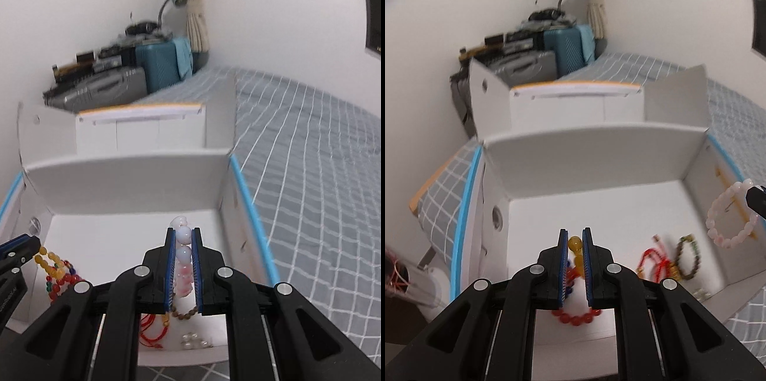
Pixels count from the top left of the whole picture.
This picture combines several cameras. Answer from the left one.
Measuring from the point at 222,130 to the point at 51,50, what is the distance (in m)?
0.869

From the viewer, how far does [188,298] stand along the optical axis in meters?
0.229

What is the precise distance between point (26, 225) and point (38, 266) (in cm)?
7.4

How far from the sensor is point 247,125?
0.593 m

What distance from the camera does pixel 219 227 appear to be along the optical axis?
1.011 ft

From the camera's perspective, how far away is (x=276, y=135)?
55.2 cm

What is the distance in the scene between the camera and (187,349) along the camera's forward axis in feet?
0.586

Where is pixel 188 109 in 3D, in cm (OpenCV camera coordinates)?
(-0.3, -20.0, 44.8)

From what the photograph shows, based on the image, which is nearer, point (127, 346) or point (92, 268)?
point (127, 346)

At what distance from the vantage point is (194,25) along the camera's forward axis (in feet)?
2.625

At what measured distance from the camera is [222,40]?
90.2cm

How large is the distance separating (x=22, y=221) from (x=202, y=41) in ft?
3.855

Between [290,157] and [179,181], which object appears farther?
[290,157]

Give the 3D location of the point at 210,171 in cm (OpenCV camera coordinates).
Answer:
(2.8, -2.6, 27.1)

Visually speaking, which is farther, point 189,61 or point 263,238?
point 189,61

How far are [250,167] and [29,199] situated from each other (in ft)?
1.488

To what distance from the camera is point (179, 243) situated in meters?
0.116
